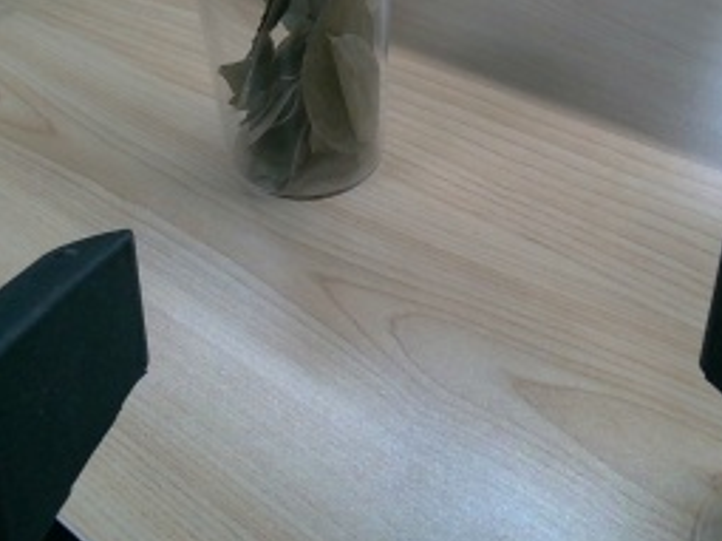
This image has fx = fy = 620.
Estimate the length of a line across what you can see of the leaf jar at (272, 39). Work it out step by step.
Real size: about 5.9 cm
Edges: (208, 39), (386, 39)
Size in the image = 386 - 208 = 178 px
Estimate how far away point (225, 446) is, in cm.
17.1
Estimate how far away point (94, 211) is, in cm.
23.1
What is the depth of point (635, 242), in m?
0.222
